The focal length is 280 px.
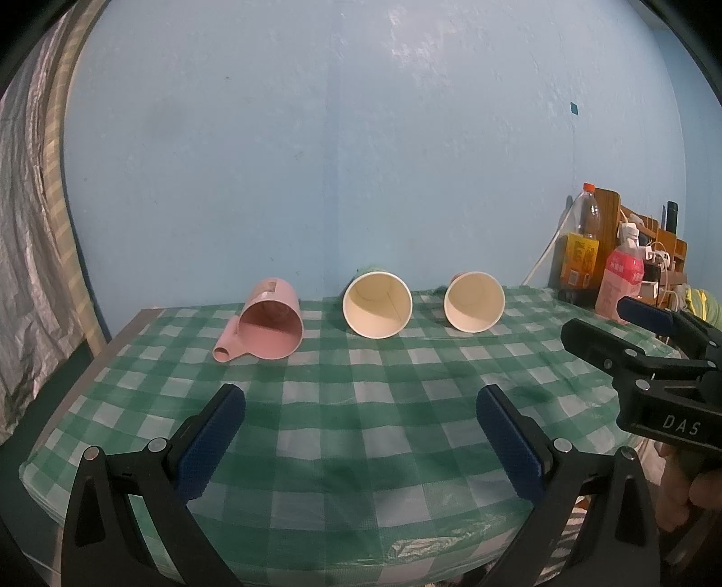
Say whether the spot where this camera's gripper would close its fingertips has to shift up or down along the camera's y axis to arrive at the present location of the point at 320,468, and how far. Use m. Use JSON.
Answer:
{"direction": "down", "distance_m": 0.084}

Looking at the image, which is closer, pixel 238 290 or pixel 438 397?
pixel 438 397

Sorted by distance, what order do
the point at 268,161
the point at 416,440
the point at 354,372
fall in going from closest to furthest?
the point at 416,440
the point at 354,372
the point at 268,161

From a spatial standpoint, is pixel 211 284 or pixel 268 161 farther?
pixel 211 284

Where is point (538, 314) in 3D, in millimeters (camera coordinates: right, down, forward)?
(318, 20, 422)

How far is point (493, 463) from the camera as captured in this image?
0.566 feet

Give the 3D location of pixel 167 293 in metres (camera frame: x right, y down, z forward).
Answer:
(-0.340, -0.018, 0.405)

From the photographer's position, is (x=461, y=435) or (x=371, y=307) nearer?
(x=461, y=435)

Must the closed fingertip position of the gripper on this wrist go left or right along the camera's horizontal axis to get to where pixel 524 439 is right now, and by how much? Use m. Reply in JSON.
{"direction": "right", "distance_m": 0.049}

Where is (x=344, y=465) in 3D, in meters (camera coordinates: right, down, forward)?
(-0.012, 0.118, 0.178)

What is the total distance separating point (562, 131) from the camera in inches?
16.06

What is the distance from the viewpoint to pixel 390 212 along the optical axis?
432mm

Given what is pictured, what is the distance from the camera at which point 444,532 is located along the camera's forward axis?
0.411 ft

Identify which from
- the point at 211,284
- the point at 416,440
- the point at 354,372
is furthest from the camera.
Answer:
the point at 211,284

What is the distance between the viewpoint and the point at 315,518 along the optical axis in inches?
5.37

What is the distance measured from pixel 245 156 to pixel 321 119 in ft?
0.423

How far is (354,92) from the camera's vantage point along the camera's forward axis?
34.0 centimetres

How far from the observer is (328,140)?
368 millimetres

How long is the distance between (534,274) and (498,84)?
16.47 inches

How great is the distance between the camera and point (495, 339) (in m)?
0.349

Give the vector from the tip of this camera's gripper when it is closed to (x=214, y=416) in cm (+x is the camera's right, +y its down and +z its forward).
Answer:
(-4.8, 0.2, -5.3)

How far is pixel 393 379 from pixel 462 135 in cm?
41.7

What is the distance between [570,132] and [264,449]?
0.793 metres

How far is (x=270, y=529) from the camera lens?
12.4cm

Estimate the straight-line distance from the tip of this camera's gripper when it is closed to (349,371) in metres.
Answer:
0.158

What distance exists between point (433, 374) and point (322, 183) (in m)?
0.313

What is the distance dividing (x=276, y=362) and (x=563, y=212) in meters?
0.662
